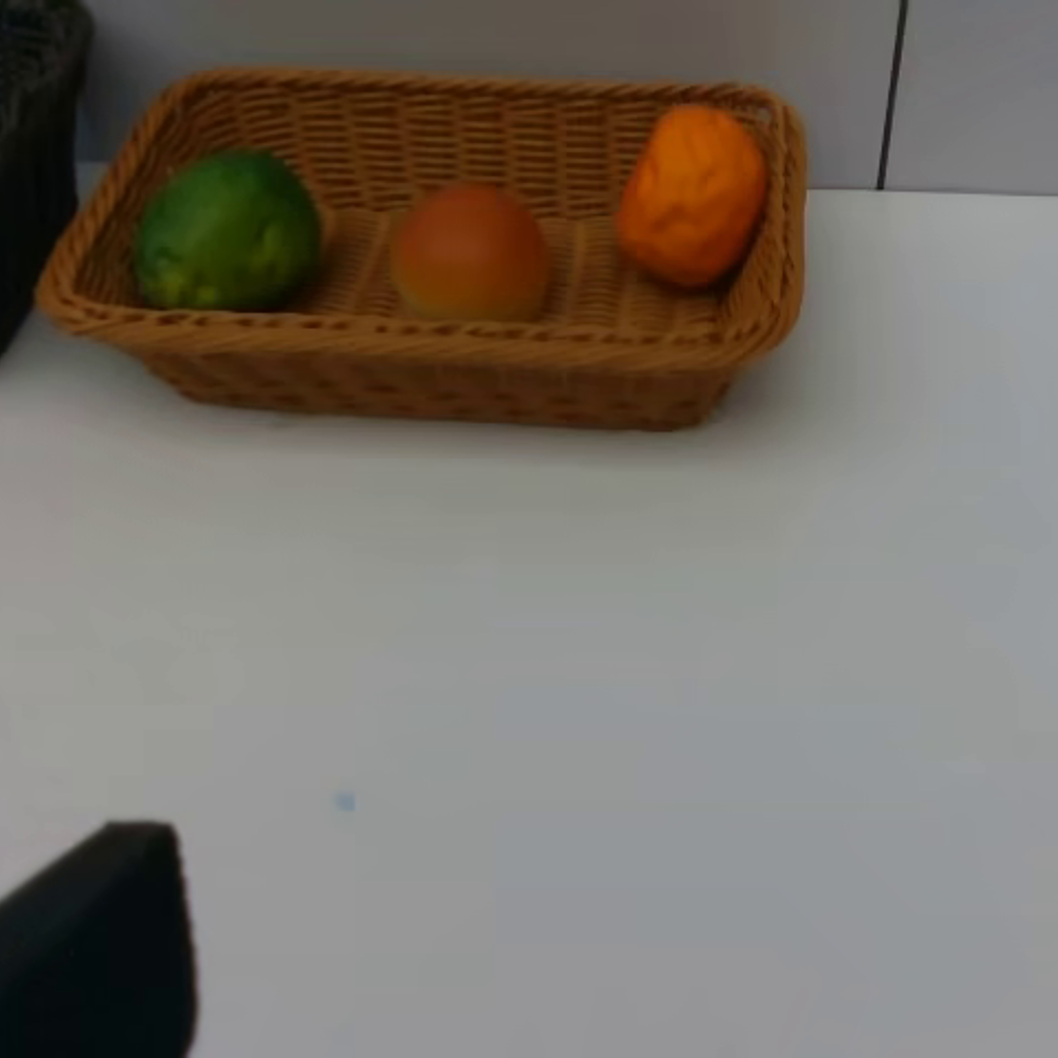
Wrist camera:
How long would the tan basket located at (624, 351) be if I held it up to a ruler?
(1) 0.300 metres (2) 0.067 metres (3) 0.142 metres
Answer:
(1) 0.300 metres
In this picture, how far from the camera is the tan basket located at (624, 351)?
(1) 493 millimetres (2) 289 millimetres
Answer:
(1) 493 millimetres
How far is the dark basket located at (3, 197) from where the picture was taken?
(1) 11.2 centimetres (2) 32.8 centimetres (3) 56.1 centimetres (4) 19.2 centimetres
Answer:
(3) 56.1 centimetres
